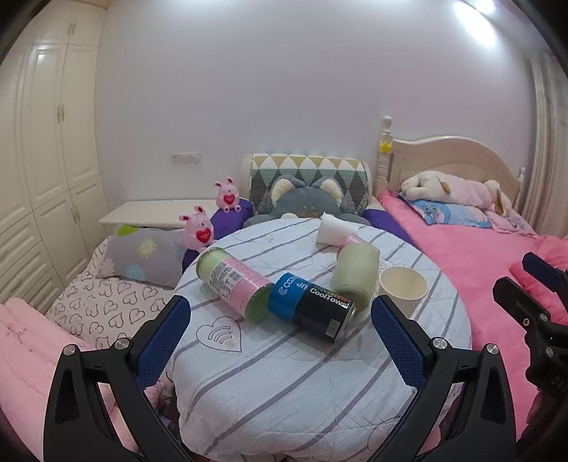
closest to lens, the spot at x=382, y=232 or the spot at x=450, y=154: the spot at x=382, y=232
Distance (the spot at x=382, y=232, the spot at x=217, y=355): 490 mm
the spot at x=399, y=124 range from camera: 1086 mm
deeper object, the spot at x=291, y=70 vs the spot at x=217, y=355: the spot at x=291, y=70
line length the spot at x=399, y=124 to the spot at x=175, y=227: 1475 mm
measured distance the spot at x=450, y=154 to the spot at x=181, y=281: 1658 mm
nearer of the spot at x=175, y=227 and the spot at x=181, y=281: the spot at x=181, y=281
